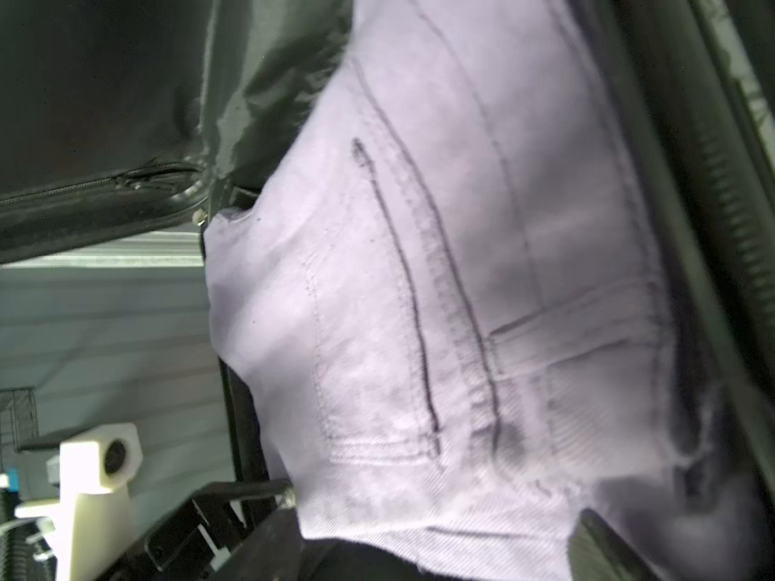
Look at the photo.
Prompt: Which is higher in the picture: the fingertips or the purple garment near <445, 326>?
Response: the purple garment near <445, 326>

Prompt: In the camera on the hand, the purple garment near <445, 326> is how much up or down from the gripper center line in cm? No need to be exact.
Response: up by 3

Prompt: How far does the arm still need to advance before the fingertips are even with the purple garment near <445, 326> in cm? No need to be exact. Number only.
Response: 5

